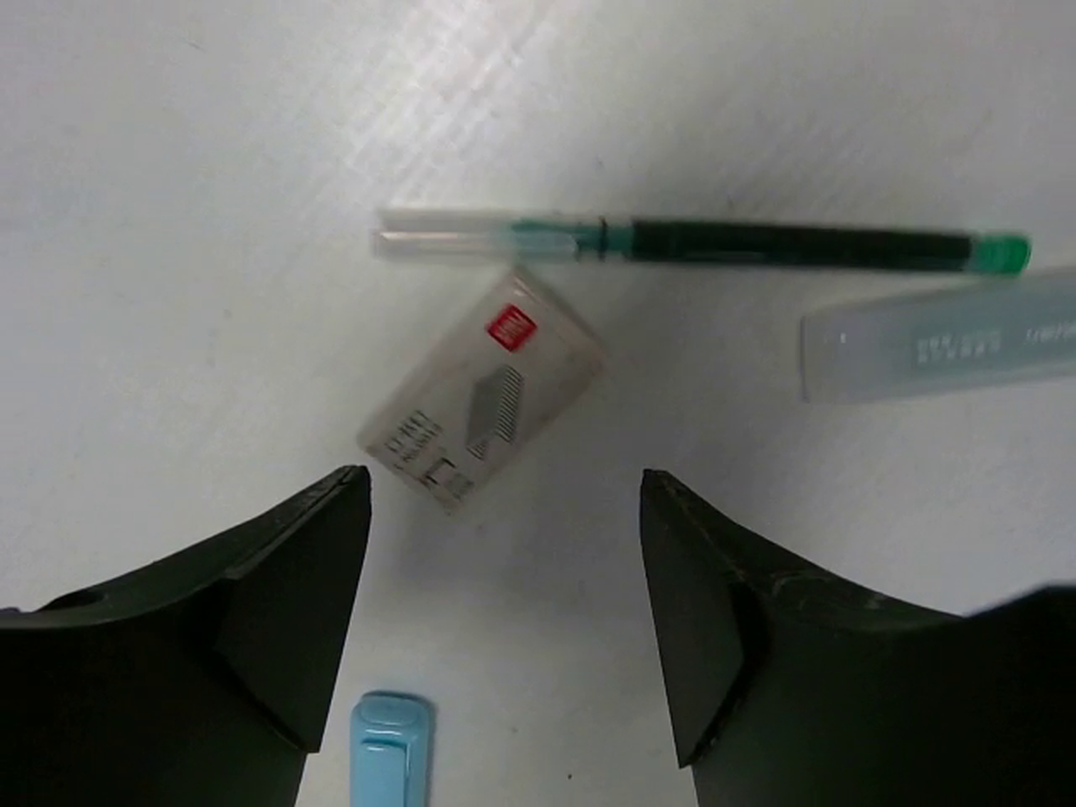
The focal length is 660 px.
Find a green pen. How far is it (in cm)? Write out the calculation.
Location: (412, 234)
Opposite edges: (375, 233), (1029, 252)
Apparent span = sqrt((1029 - 375)**2 + (252 - 233)**2) = 654 px
True span ~ 14.6 cm
Depth = focal length * true span / apparent span = 660 * 14.6 / 654 = 14.7 cm
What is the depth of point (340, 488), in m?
0.129
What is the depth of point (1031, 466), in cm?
16.7
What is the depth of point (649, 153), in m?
0.144
